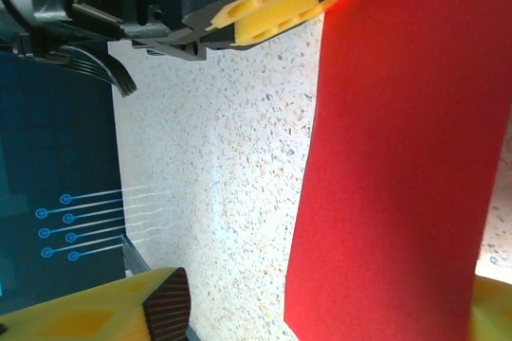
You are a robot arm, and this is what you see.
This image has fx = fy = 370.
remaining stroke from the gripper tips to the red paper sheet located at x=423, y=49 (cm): 6.3
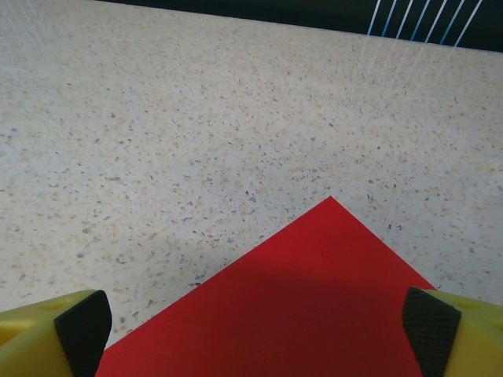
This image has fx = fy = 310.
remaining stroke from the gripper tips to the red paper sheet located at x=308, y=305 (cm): 5.9
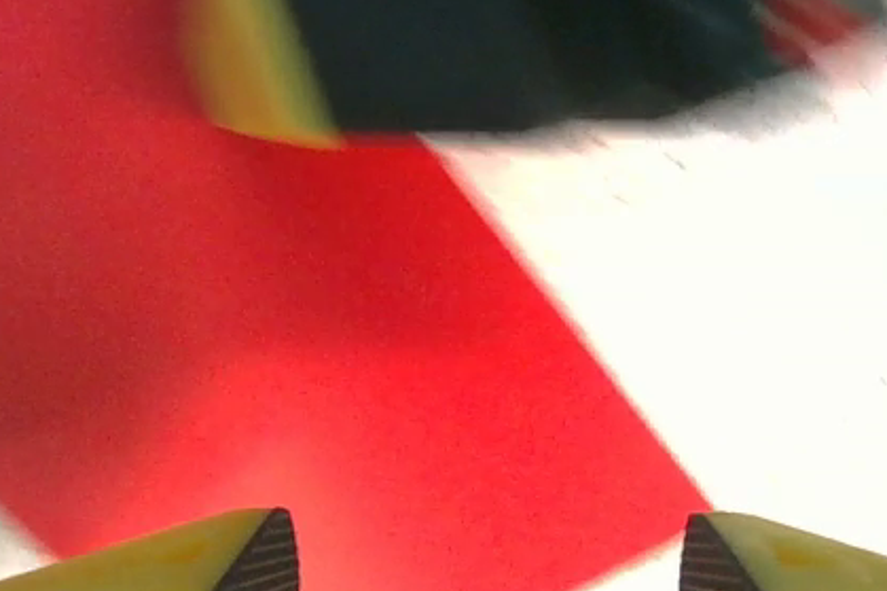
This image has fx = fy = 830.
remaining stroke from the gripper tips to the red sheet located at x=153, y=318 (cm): 5.7
